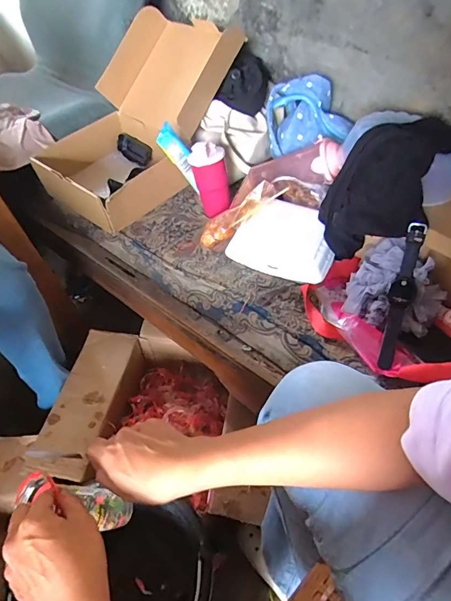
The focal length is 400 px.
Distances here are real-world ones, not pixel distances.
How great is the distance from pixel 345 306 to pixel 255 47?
671 mm

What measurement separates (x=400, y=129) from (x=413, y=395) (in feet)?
1.59

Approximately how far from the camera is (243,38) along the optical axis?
0.81m

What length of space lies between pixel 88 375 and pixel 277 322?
1.467ft

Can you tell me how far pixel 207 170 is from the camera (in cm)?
78.8

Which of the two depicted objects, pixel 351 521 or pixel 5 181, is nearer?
pixel 351 521

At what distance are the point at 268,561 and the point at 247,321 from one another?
1.255 feet

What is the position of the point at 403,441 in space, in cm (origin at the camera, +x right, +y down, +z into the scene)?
(15.0, 12.0, 34.1)

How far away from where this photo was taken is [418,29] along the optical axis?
67.7 cm

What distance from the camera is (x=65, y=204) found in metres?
0.91

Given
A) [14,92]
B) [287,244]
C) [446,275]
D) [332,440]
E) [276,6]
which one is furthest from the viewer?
[14,92]

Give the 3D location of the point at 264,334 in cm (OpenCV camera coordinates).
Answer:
(6.4, 5.7, 67.4)

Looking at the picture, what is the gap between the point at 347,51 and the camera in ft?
2.61

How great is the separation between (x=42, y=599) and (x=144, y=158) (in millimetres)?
891

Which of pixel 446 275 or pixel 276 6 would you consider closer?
pixel 446 275

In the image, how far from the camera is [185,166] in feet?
2.74

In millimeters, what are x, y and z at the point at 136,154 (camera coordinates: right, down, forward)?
(-220, -360, 989)

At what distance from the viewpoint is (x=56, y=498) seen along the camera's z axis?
1.279 ft

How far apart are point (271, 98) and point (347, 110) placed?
0.18 m

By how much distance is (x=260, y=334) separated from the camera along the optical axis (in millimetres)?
677

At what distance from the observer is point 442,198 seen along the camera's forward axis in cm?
65.7

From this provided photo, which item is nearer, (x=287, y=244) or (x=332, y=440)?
(x=332, y=440)

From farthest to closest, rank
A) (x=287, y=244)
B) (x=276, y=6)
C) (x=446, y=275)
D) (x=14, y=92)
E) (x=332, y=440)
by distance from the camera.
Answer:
(x=14, y=92), (x=276, y=6), (x=287, y=244), (x=446, y=275), (x=332, y=440)
